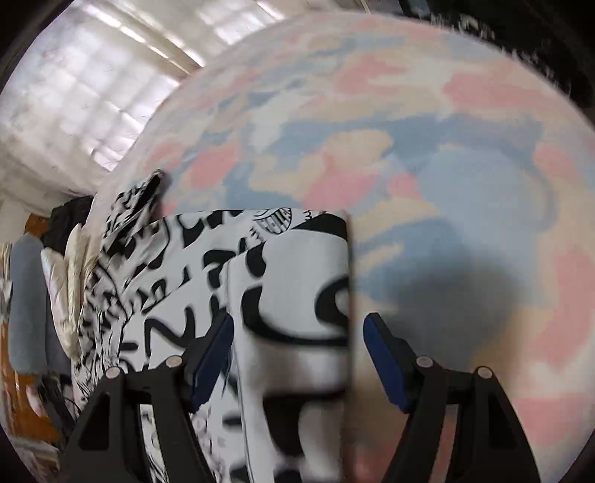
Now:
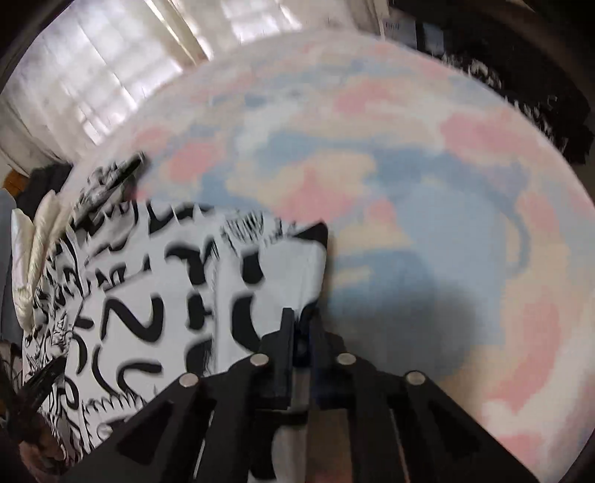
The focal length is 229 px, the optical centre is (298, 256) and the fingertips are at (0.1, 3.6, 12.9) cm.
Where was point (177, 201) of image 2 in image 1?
[205, 209]
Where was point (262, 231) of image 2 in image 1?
[290, 223]
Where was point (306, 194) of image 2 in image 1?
[329, 180]
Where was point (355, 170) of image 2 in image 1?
[371, 148]
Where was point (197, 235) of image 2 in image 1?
[231, 240]
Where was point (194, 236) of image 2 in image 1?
[228, 241]
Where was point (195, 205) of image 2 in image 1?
[224, 211]
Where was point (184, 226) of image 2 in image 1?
[216, 233]
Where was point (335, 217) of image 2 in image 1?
[360, 197]
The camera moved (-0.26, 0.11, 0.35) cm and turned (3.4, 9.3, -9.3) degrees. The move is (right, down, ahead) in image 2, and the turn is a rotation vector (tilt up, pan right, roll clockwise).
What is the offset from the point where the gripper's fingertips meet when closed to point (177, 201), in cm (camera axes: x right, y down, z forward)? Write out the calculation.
In image 1: (205, 209)
Lens distortion: too large to triangulate
Estimated depth ≈ 22.3 cm
Right of the camera ≈ -13.5 cm
Down from the camera ≈ -6.2 cm
From the fingertips = (right, down, depth) - fingertips = (-13.5, -6.2, 22.3) - (0.1, 3.6, 12.9) = (-13.6, -9.8, 9.4) cm
Would closing now pinch that exact spot? no
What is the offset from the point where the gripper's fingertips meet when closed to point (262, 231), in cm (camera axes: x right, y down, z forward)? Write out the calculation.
In image 1: (290, 223)
Lens distortion: small
Without the rotation = (290, 223) rotated by (-3.4, -9.3, 9.3) degrees = (257, 232)
Shift in x = 257 - 262 = -5 px, too small to triangulate
Estimated depth ≈ 16.0 cm
Right of the camera = (x - centre x) * depth / focal length = (262 - 298) * 16.0 / 229 = -2.5 cm
Down from the camera = (y - centre y) * depth / focal length = (231 - 256) * 16.0 / 229 = -1.7 cm
From the fingertips = (right, down, depth) - fingertips = (-2.5, -1.7, 16.0) - (0.1, 3.6, 12.9) = (-2.6, -5.3, 3.1) cm
Would closing now pinch that exact spot? no
